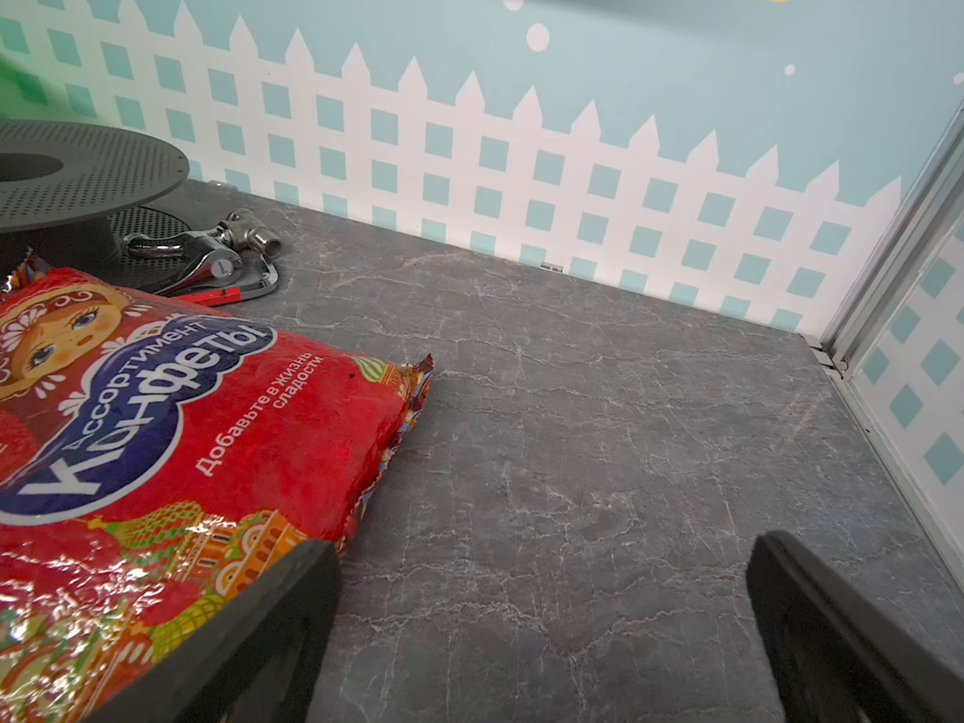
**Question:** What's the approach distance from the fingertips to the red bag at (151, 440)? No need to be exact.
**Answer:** 7 centimeters

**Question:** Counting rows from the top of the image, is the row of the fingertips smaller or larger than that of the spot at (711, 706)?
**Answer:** smaller

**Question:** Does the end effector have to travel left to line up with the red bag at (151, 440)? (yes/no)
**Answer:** yes

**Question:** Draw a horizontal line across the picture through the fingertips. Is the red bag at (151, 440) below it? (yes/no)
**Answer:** no

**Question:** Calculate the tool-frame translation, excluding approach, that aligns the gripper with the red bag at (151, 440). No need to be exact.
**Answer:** left 15 centimeters, down 3 centimeters

